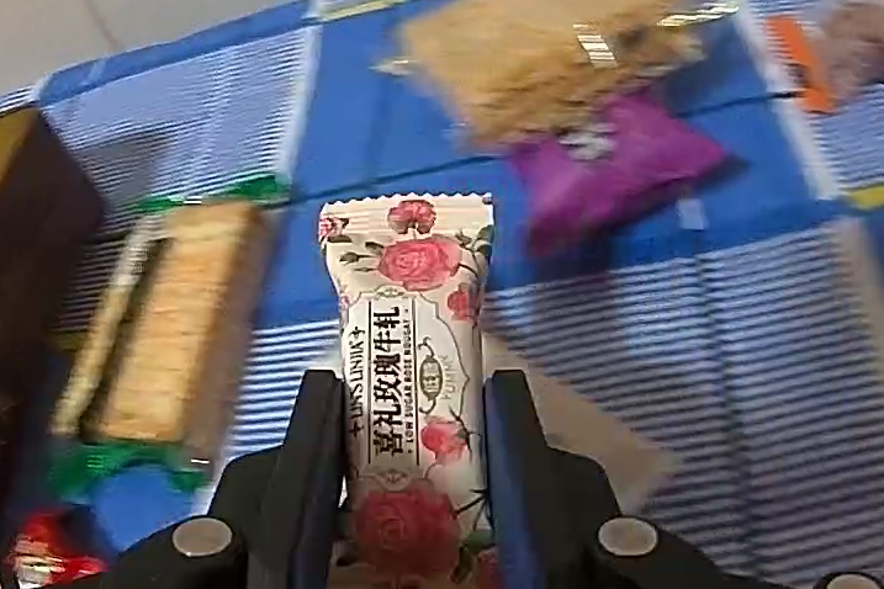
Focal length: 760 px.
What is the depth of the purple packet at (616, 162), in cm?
19.4
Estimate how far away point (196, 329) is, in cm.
20.5
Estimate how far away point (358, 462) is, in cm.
10.6
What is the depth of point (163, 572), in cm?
6.9
